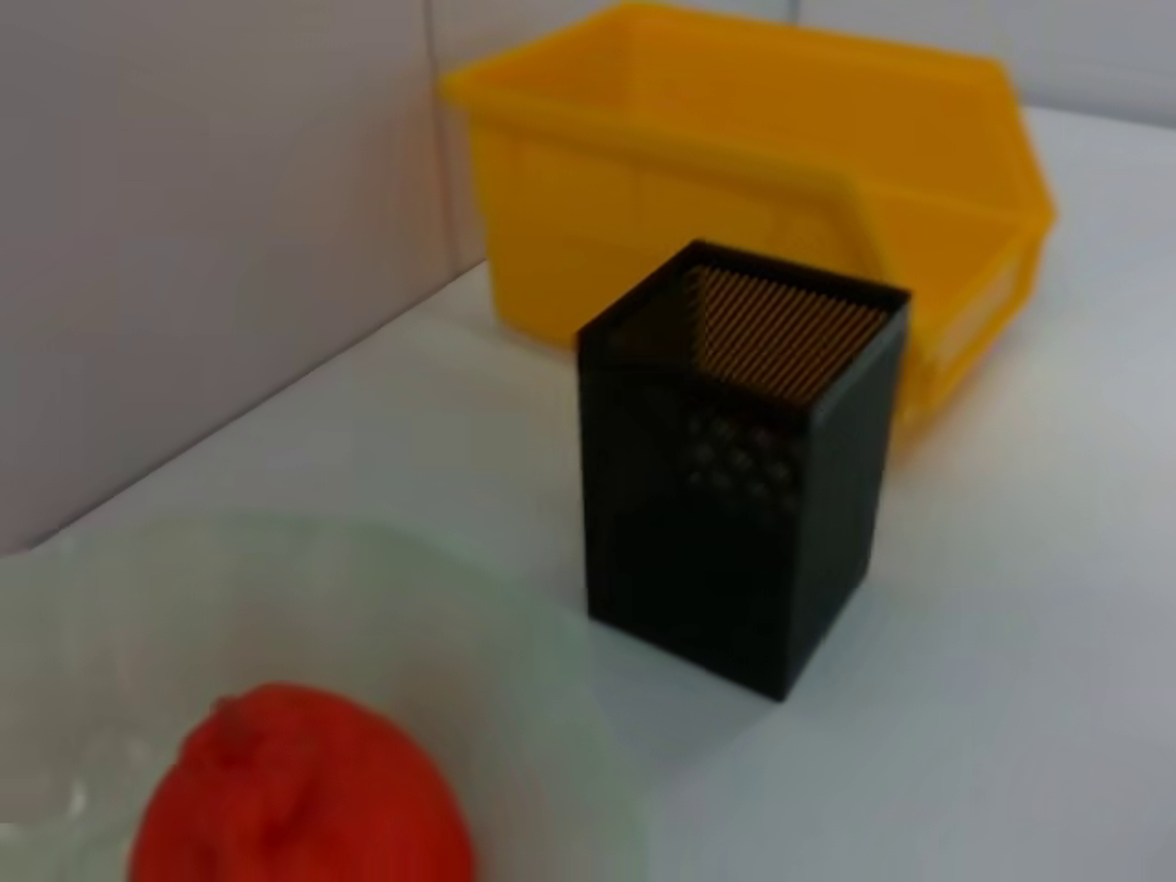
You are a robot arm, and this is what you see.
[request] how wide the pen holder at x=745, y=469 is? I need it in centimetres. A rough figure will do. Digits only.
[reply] 10
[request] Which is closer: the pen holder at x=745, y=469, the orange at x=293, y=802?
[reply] orange
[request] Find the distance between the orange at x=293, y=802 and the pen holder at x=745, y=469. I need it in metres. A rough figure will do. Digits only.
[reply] 0.14
